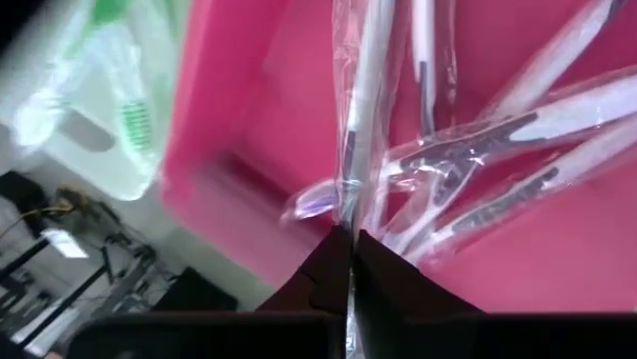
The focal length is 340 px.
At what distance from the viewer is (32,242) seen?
279.9 cm

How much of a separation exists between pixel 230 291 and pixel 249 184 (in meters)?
2.397

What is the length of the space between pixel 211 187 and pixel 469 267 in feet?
0.569

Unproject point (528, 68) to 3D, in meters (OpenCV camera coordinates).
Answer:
(0.083, -0.044, 0.134)

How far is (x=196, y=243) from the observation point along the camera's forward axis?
2195mm

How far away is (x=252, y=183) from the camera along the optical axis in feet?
0.775

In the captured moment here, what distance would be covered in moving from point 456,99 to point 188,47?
118 mm

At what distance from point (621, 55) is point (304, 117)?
14.3 cm

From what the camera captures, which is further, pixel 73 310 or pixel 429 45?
pixel 73 310

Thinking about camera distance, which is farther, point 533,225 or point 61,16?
point 533,225

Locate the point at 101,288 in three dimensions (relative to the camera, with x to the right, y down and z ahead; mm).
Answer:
(-1873, 943, 2893)

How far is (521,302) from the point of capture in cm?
22.2

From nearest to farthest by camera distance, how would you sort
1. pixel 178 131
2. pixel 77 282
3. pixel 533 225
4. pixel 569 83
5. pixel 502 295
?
pixel 569 83 < pixel 178 131 < pixel 533 225 < pixel 502 295 < pixel 77 282

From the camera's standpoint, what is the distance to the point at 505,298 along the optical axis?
0.224m

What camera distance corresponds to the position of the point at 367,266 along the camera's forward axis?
80mm

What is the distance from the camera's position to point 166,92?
16.6 centimetres

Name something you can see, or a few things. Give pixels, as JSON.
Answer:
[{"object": "handle", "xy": [345, 217]}, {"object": "clear-wrapped toothbrush", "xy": [358, 105]}]

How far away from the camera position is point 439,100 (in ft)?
0.510
